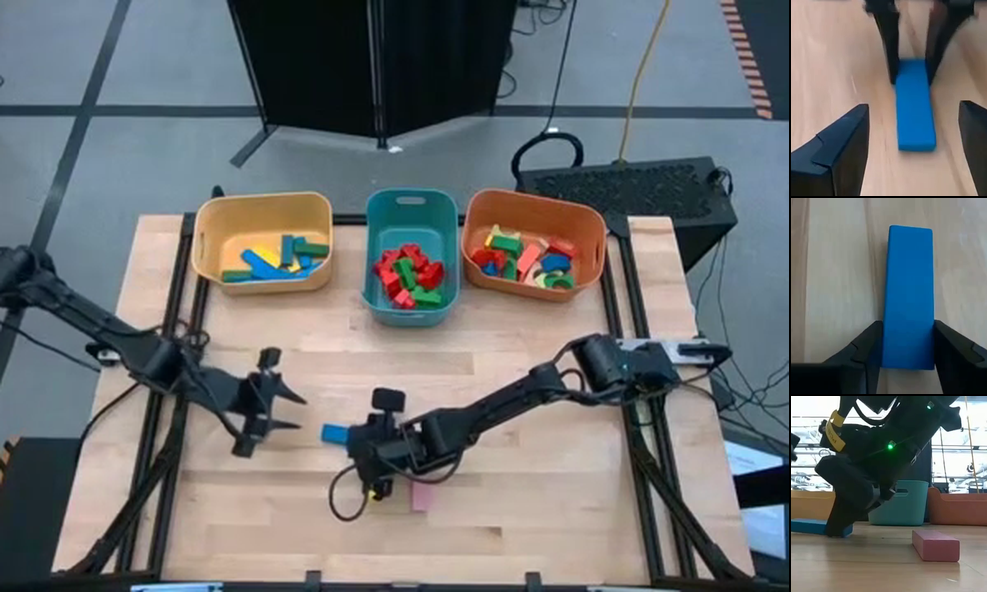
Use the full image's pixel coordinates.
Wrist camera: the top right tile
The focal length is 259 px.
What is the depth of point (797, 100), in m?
0.256
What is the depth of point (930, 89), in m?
0.254
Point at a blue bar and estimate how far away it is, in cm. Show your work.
Location: (914, 115)
Endpoints: (896, 106), (930, 104)
Size in pixels = sqrt((930 - 896)^2 + (106 - 104)^2) = 34 px
Physical size ≈ 3.0 cm
Depth = focal length * physical size / size in pixels = 259 * 3.0 / 34 = 22.9 cm
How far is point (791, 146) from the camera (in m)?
0.228
